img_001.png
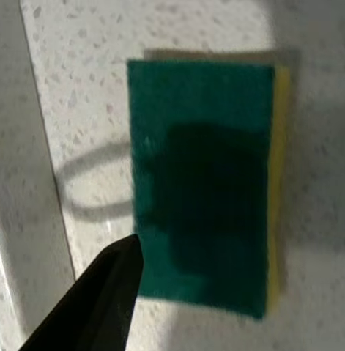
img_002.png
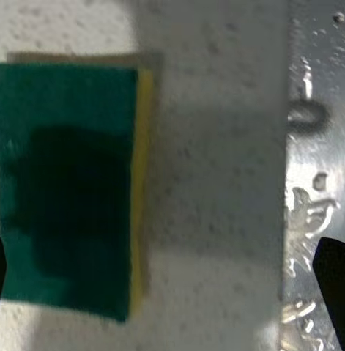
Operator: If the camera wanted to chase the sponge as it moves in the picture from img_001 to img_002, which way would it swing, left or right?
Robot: Left.
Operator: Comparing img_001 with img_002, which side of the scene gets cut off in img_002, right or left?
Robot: Left.
